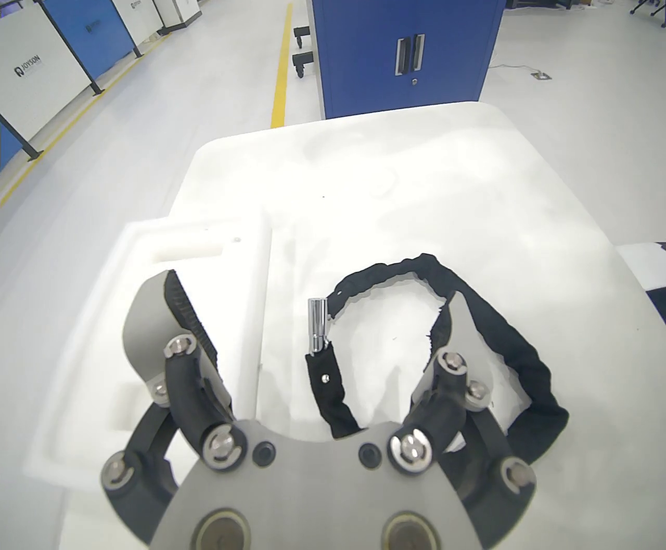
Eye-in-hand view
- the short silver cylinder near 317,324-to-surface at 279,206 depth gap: 15 centimeters
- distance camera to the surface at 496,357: 22 centimeters
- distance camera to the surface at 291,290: 29 centimeters
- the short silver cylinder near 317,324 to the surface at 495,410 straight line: 17 centimeters
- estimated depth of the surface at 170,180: 155 centimeters
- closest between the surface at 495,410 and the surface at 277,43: The surface at 495,410
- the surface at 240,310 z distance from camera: 24 centimeters
